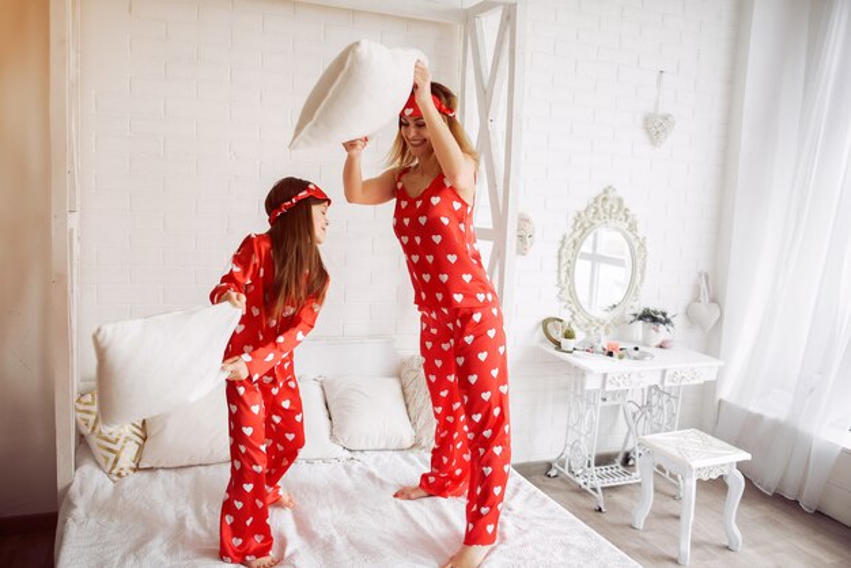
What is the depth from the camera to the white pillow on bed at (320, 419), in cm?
304.1
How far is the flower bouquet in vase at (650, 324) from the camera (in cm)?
405.1
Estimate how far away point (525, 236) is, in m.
3.771
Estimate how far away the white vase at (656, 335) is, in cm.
403.9
